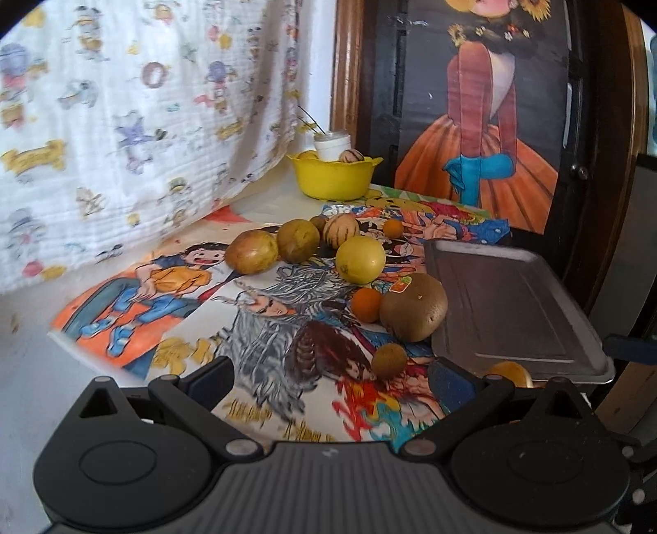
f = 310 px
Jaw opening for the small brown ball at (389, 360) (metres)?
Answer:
0.030 metres
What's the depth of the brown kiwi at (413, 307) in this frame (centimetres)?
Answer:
That's 24.3 centimetres.
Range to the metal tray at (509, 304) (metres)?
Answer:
0.324 metres or so.
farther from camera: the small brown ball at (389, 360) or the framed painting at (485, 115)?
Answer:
The framed painting is farther.
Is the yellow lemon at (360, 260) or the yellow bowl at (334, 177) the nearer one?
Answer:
That would be the yellow lemon.
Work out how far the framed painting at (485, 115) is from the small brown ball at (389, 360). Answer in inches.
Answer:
37.8 inches or so.
